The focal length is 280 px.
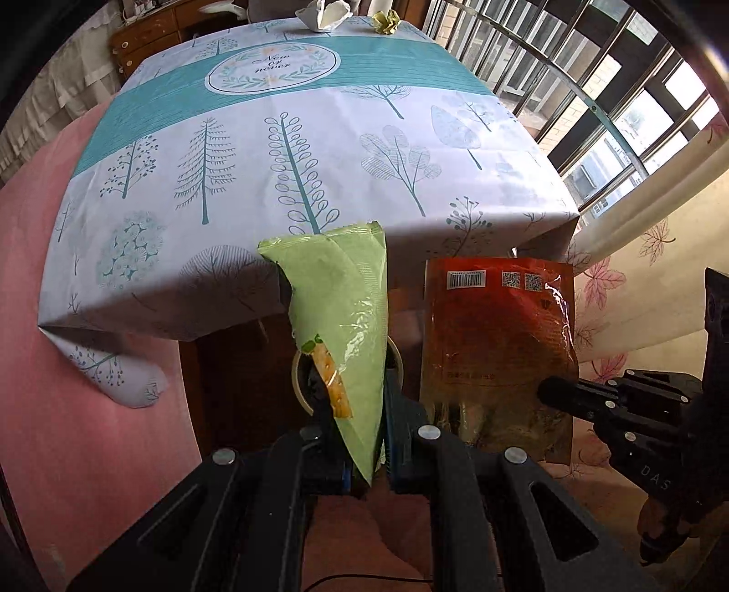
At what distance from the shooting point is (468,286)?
186 millimetres

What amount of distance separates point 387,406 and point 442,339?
112 mm

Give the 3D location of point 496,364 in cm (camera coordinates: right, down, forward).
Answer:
(8.5, 3.6, 16.4)

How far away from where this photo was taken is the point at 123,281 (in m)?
0.173

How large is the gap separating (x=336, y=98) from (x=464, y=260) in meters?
0.245

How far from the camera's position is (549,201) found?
0.851 ft

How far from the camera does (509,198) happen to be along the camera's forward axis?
0.812 feet

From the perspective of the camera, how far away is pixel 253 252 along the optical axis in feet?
0.649

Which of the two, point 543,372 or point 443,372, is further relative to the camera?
point 443,372

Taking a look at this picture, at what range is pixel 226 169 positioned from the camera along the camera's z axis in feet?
0.702

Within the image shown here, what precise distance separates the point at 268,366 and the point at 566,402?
0.797 metres

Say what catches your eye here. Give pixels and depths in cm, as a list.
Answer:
- green bag (346, 313): 9.7 cm

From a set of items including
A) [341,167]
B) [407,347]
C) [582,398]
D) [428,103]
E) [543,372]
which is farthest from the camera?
[407,347]

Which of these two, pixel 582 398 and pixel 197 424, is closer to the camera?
pixel 582 398

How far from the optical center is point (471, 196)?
0.239 meters

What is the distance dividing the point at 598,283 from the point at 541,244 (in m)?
0.183

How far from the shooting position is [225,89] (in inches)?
9.93

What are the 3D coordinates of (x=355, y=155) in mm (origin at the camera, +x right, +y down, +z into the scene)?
(-8, -142, 233)
